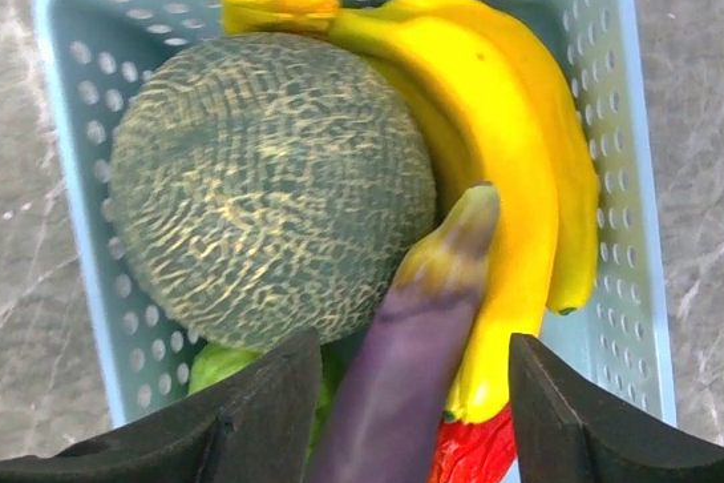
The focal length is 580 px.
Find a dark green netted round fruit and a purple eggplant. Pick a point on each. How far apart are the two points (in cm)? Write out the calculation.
Dark green netted round fruit: pixel (271, 180), depth ≈ 16.9 cm
Purple eggplant: pixel (373, 454), depth ≈ 20.8 cm
Difference in the image plane ≈ 9.6 cm
Depth difference = 20.8 - 16.9 = 3.9 cm
Distance = √(difference in the image plane² + depth difference²) = √(9.6² + 3.9²) = 10.4 cm
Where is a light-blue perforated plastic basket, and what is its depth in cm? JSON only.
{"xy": [126, 7], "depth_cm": 22.2}
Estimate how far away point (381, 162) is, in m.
0.189
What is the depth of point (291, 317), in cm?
19.1
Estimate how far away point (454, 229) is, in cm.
18.7
